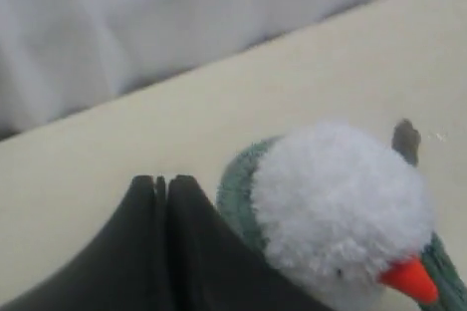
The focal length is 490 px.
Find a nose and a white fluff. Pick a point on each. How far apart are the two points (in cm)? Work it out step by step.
Nose: at (408, 277), depth ≈ 27.8 cm
White fluff: at (345, 210), depth ≈ 29.2 cm
Offset across the image ≈ 4.6 cm
Depth offset = 29.2 - 27.8 = 1.4 cm
Distance = sqrt(offset across the image^2 + depth offset^2) = sqrt(4.6^2 + 1.4^2) = 4.8 cm
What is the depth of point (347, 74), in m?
0.676
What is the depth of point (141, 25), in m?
0.616
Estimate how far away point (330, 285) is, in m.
0.287
